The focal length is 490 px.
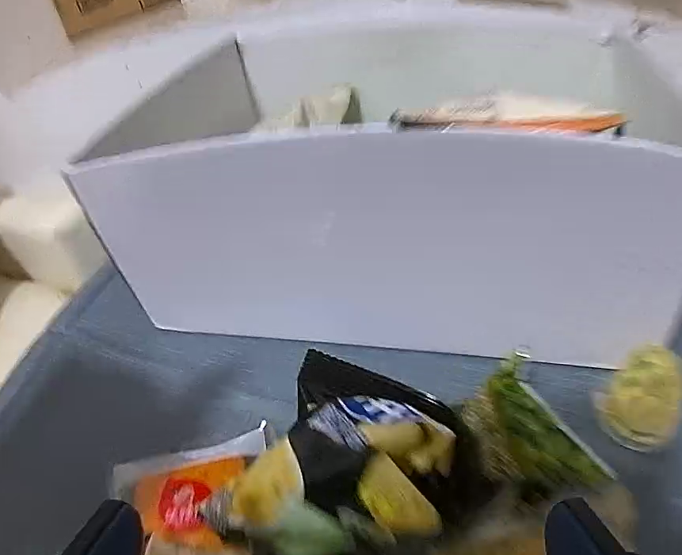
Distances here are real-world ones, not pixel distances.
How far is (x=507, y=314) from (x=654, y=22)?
0.28m

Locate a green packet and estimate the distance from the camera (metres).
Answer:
(538, 442), 0.153 metres

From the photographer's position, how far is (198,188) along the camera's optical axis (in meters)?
0.20

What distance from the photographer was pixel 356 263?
207 millimetres

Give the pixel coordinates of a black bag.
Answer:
(371, 435)

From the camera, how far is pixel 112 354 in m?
0.28

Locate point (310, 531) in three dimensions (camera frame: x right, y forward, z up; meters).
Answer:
(-0.009, 0.122, -0.070)

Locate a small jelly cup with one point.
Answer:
(641, 399)

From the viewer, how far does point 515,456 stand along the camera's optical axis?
6.05 inches

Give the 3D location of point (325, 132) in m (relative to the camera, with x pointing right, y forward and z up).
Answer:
(-0.005, 0.166, 0.051)

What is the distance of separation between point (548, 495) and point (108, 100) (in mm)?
659

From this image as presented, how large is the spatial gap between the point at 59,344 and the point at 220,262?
162 mm

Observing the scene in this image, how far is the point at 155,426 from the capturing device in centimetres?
23.0

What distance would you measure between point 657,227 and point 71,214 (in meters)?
0.81

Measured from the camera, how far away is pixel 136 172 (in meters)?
0.20

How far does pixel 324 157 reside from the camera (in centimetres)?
17.3

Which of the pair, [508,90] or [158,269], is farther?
[508,90]

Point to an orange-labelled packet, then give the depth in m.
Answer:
(188, 497), 0.184 m

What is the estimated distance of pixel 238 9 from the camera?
1.398 feet

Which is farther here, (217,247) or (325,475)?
(217,247)

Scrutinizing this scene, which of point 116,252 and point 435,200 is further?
point 116,252
